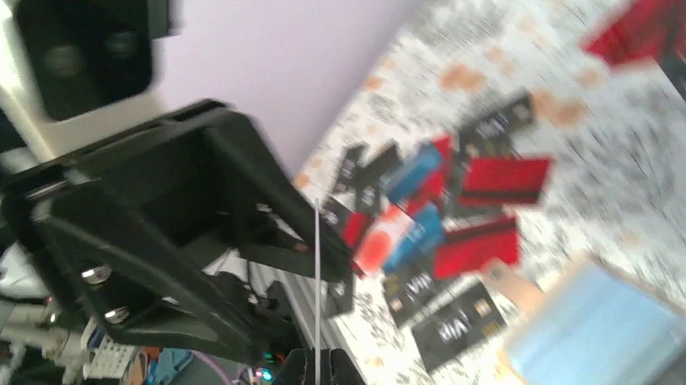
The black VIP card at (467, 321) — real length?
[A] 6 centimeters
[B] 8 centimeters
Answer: B
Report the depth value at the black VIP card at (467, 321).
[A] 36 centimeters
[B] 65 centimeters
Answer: A
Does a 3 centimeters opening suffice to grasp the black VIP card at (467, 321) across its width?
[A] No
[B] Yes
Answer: A
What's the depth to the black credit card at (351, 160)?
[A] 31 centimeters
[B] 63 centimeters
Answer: B
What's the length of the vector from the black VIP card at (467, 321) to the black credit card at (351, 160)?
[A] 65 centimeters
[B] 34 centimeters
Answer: B
